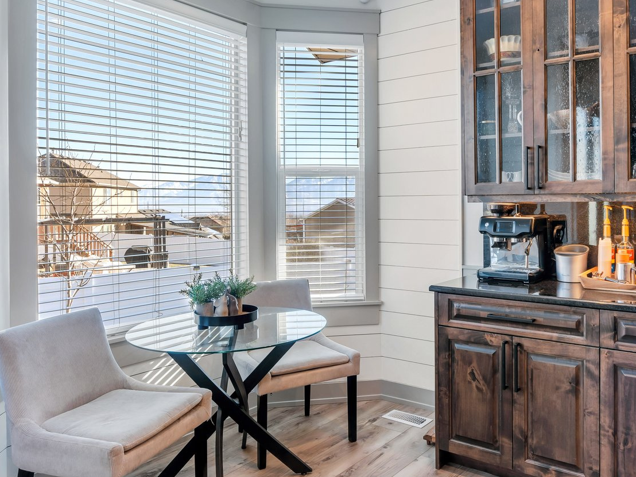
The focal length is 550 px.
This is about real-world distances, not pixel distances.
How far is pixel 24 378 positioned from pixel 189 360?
61cm

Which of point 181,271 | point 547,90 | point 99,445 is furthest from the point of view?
point 181,271

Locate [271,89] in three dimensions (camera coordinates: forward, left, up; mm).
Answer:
(3709, 294, 996)

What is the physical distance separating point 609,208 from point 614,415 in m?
1.03

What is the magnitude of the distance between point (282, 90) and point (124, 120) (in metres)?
1.10

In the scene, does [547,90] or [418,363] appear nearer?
[547,90]

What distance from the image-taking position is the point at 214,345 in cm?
238

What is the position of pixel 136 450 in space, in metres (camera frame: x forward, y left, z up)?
(2.15, 0.65, -0.78)

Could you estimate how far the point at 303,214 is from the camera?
3.78 meters

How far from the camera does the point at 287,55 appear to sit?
3.74m

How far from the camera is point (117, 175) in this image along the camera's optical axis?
305 centimetres

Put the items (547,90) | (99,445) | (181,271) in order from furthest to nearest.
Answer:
(181,271) → (547,90) → (99,445)

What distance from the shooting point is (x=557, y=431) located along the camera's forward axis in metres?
2.34

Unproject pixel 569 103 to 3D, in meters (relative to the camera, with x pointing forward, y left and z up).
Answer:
(2.47, -1.20, 0.65)

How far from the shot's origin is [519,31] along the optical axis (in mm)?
2634

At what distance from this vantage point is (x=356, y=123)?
3.76 metres

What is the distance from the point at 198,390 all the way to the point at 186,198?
1177mm

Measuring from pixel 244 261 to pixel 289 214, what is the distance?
43cm

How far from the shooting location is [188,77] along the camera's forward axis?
3372 millimetres

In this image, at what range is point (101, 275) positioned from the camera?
9.82 feet

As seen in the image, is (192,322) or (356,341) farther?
(356,341)

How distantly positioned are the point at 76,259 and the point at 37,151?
21.3 inches

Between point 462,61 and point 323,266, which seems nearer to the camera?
point 462,61
